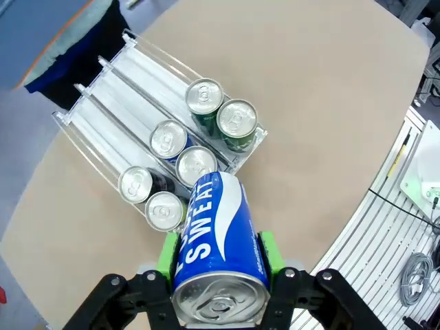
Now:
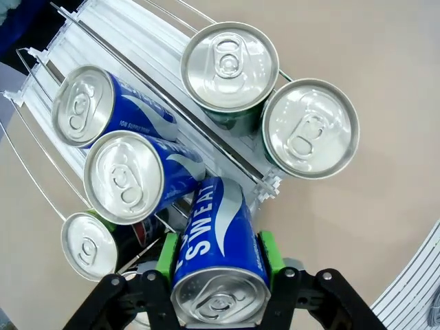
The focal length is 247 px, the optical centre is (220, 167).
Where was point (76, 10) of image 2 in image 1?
[110, 61]
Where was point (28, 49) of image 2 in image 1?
[78, 85]
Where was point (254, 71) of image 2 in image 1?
[213, 97]
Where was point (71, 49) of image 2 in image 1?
[108, 88]
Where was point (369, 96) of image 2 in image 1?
[298, 110]
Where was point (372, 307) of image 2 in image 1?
hidden
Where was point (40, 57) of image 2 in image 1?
[85, 91]
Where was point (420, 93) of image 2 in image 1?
[338, 104]
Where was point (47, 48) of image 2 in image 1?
[89, 85]
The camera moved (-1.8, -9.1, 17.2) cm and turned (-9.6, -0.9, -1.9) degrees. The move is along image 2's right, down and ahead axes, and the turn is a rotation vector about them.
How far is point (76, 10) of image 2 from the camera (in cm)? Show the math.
Match in image 1: (110, 61)
Lens distortion: too large to triangulate
Depth by eye ≈ 27.0 cm
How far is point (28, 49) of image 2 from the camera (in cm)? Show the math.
Match in image 1: (78, 85)
Lens distortion: too large to triangulate
Depth by eye ≈ 25.2 cm
